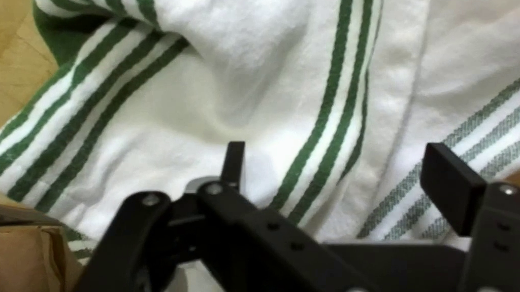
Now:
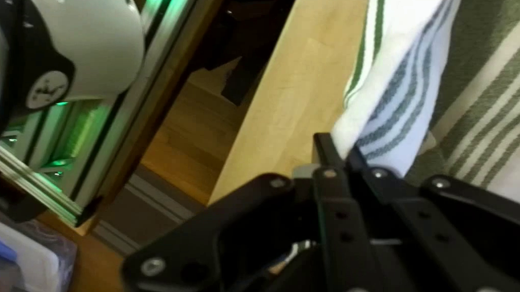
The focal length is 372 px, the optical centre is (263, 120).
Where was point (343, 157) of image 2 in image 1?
moved
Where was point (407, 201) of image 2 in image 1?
on the gripper
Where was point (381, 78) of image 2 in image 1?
moved
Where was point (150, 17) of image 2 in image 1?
out of view
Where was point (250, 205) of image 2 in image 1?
on the gripper
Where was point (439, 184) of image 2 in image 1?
on the gripper
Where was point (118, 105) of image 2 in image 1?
out of view
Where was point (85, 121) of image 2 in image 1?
out of view
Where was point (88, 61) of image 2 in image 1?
out of view
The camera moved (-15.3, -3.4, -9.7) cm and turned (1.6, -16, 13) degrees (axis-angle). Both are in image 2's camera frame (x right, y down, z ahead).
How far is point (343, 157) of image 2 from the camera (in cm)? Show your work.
In image 1: it moved, so can't triangulate
Depth ≈ 15.4 cm
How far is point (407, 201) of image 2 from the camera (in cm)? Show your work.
In image 1: it moves with the camera, so can't triangulate
Depth ≈ 10.4 cm
